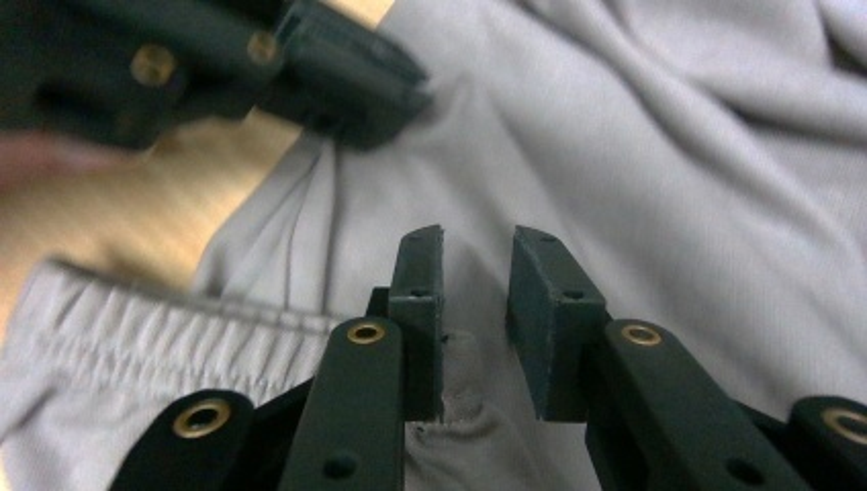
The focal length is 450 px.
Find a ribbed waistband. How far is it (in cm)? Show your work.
Pixel: (127, 336)
Edge pixels: (157, 395), (178, 295)
Apparent size = √((178 - 157)² + (395 - 295)²) = 102 px
Real size ≈ 2.2 cm
Distance from the camera = focal length × real size / apparent size = 450 × 2.2 / 102 = 9.7 cm
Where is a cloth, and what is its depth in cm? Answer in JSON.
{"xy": [639, 127], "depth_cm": 11.5}
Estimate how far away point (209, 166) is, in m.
0.134
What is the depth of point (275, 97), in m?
0.103
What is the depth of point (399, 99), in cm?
10.8
